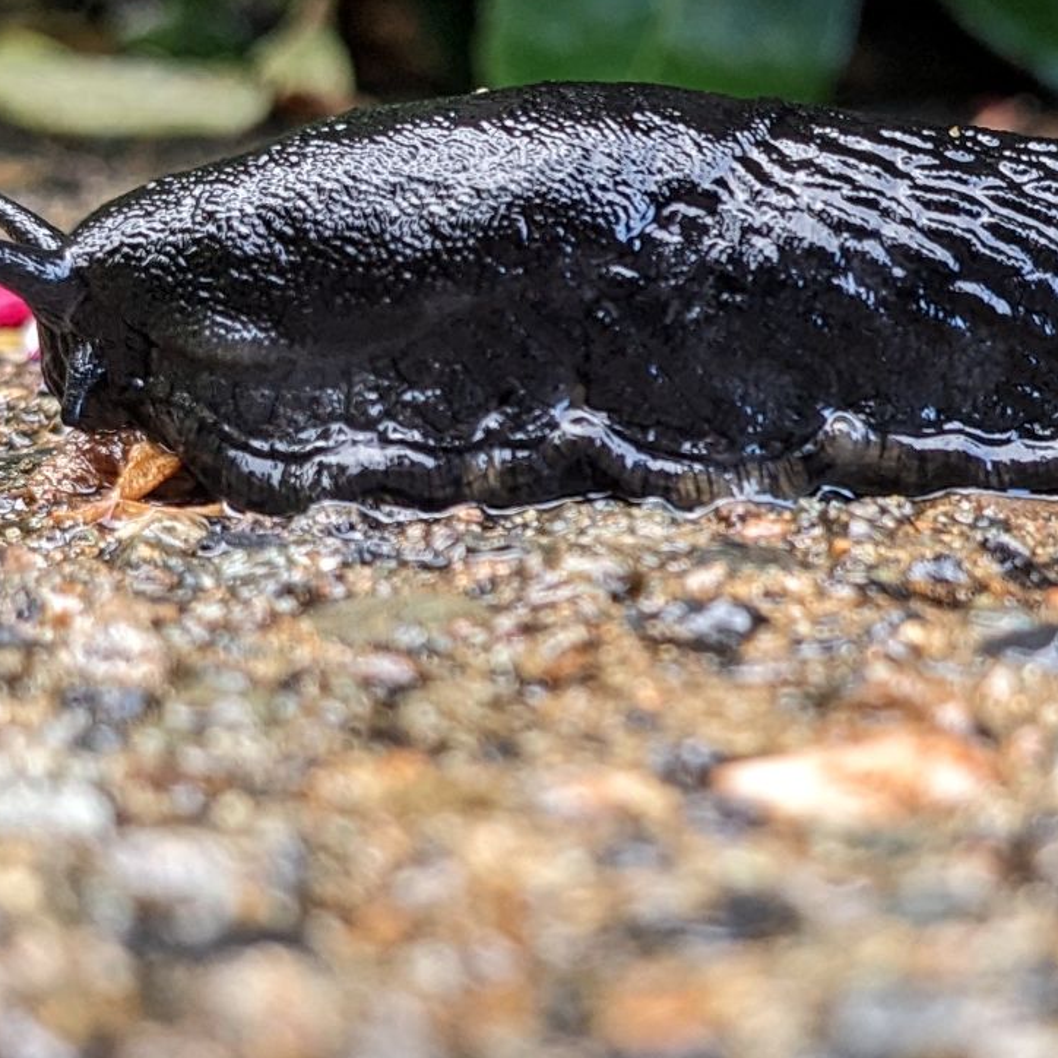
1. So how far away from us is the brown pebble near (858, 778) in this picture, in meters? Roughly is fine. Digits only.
0.12
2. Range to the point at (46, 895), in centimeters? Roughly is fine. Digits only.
11
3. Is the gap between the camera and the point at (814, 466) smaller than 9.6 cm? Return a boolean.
false
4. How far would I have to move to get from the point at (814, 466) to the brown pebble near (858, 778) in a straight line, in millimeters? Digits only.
37
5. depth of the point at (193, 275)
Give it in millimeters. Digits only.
155
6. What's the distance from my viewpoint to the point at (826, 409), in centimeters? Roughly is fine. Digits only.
15
